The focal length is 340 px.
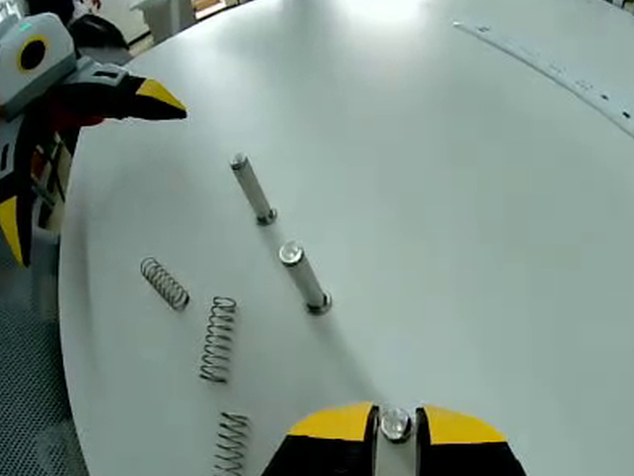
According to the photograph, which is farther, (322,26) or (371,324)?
(322,26)

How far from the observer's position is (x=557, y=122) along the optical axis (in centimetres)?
25.3

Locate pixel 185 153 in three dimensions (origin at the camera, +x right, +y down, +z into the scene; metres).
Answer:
(-0.137, -0.085, 0.327)

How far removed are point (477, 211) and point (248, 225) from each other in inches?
6.53

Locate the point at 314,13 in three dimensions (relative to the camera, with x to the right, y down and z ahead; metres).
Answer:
(-0.023, -0.376, 0.493)

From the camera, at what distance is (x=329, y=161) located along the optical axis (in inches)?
10.76

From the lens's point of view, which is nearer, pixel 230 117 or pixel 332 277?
pixel 332 277

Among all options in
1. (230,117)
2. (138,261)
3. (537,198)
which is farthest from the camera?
(230,117)

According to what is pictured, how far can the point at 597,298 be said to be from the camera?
0.531 feet

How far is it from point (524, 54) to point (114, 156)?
20.72 inches

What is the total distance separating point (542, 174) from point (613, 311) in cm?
12.3

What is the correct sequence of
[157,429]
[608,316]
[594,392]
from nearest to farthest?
[594,392] → [608,316] → [157,429]

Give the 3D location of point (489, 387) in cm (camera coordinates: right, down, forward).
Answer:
(8.9, 8.2, 15.5)

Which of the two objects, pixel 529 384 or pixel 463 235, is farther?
pixel 463 235

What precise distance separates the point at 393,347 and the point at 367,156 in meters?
0.153

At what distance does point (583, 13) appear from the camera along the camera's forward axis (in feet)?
1.375

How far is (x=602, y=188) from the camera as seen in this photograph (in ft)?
0.670

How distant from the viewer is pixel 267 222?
0.249m

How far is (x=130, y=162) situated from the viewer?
1.136 feet

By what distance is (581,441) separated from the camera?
0.121 meters

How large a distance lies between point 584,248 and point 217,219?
0.896 ft

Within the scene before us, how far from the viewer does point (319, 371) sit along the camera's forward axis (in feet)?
0.602

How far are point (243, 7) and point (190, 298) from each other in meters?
0.660
